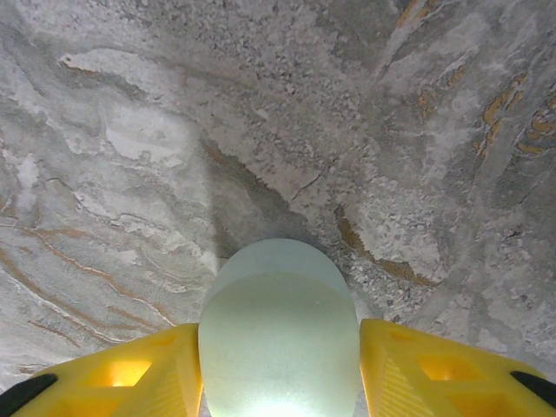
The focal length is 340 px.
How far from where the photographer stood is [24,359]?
0.117m

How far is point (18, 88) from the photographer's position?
0.087 m

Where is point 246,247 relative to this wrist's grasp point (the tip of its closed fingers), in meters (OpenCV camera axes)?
(-0.011, -0.024, 0.006)

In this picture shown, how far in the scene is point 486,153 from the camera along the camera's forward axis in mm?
89

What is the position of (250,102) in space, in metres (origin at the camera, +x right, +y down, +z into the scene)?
(-0.007, -0.027, 0.087)

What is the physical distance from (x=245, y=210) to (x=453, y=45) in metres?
0.067

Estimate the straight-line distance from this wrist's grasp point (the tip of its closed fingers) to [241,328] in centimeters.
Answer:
1.9

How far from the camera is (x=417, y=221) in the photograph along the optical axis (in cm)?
9.6

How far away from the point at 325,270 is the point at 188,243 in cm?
4.2

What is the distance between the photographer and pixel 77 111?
8.9 centimetres

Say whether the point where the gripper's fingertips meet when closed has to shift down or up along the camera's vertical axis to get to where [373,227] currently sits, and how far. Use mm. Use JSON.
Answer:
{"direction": "up", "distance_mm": 30}

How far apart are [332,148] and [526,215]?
5.8cm

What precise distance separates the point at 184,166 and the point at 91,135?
0.026 m

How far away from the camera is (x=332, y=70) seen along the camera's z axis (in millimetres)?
84

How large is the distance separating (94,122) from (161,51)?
0.026m

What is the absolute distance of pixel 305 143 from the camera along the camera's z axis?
90mm

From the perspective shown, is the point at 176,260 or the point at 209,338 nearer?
the point at 209,338

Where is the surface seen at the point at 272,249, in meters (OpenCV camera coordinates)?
(-0.002, 0.011, 0.090)

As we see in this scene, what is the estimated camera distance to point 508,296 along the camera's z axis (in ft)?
0.339

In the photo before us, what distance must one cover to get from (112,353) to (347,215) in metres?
0.067

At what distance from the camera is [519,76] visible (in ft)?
0.271

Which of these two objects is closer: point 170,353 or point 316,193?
point 170,353

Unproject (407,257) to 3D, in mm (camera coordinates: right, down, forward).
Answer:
(38, 14, 100)

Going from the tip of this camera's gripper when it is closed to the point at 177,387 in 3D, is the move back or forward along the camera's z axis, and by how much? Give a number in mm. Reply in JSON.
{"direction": "back", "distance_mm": 22}

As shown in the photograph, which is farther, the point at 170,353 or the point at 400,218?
the point at 400,218
